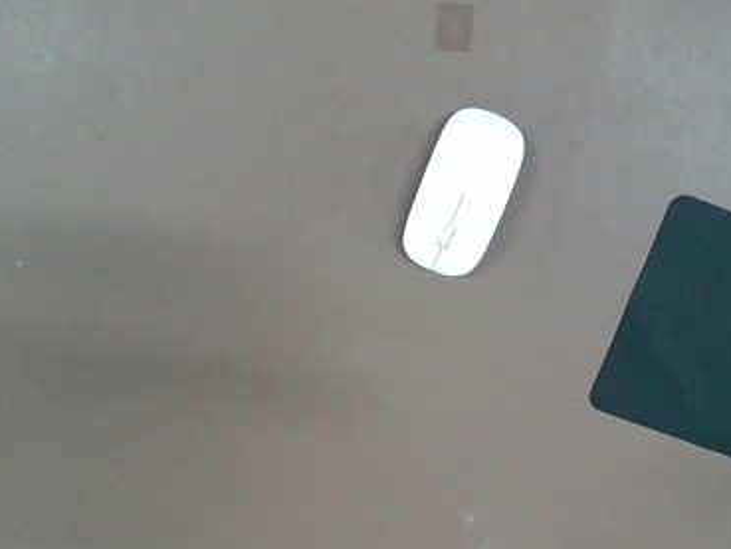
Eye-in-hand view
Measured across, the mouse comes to 6 centimeters.
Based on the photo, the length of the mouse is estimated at 11 centimeters.
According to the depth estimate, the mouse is 51 centimeters from the camera.
